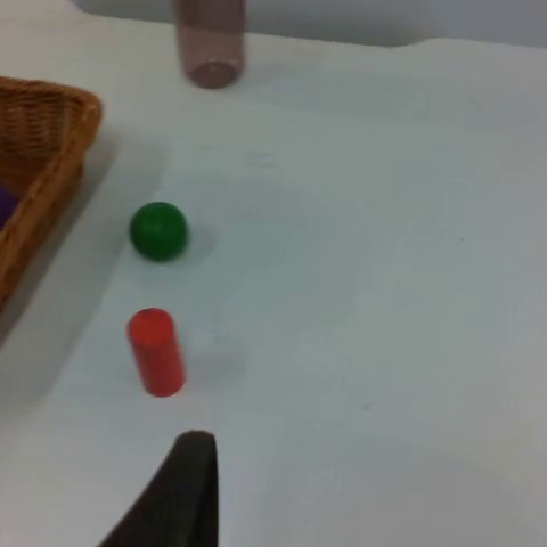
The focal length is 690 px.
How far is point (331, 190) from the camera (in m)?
0.577
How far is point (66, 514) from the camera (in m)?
0.406
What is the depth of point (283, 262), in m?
0.526
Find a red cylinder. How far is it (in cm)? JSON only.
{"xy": [149, 329], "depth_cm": 41.3}
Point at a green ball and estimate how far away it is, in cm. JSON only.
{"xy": [160, 230], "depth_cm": 50.8}
